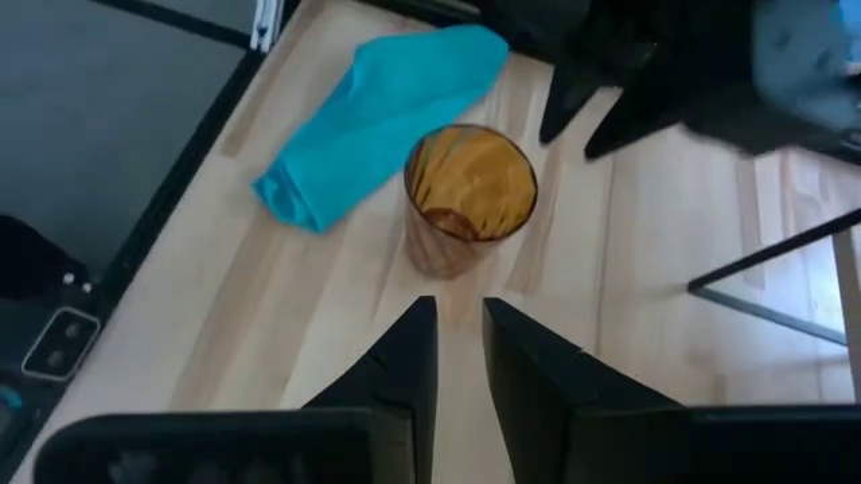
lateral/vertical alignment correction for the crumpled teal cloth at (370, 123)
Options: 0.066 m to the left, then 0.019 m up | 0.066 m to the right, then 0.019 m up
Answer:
0.066 m to the left, then 0.019 m up
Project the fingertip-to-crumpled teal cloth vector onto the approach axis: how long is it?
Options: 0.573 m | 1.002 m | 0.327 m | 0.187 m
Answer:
0.327 m
